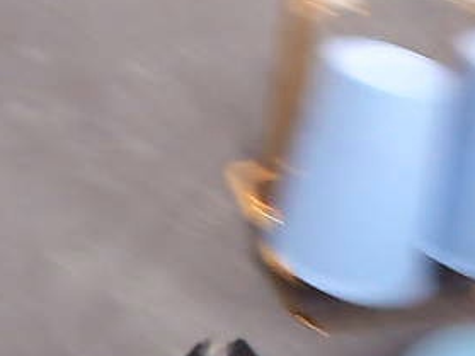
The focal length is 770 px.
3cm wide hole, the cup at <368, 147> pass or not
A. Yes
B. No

B

